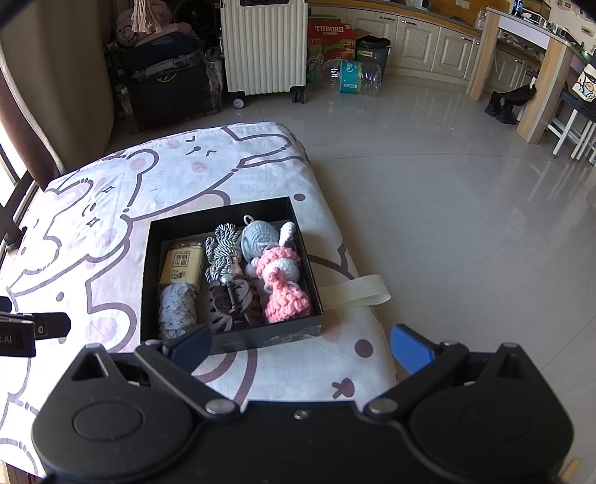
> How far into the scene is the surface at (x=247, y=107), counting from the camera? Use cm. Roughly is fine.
~105 cm
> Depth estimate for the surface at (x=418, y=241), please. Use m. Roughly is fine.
~0.63 m
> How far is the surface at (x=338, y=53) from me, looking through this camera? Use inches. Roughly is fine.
~45 in
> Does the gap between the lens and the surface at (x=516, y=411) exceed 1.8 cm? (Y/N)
Y
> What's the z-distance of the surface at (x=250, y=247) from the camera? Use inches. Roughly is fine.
~14 in
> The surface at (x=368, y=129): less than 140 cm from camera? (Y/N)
Y
